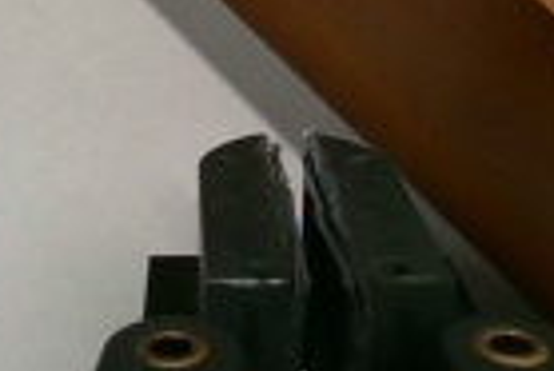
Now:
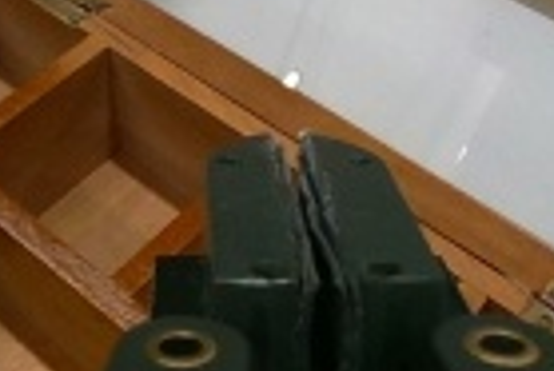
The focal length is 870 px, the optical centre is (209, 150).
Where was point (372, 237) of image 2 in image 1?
on the gripper
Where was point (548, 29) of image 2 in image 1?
out of view
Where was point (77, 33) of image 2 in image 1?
out of view
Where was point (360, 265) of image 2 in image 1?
on the gripper
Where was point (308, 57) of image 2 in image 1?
out of view
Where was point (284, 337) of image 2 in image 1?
on the gripper
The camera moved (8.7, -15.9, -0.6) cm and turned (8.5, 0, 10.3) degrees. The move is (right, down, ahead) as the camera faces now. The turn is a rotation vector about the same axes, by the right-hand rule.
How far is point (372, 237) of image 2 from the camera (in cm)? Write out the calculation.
Same point in image 1: it moves with the camera, so can't triangulate
Depth by eye ≈ 8.2 cm
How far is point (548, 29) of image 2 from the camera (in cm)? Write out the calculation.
Same point in image 1: out of view, so can't triangulate
Depth by eye ≈ 32.9 cm
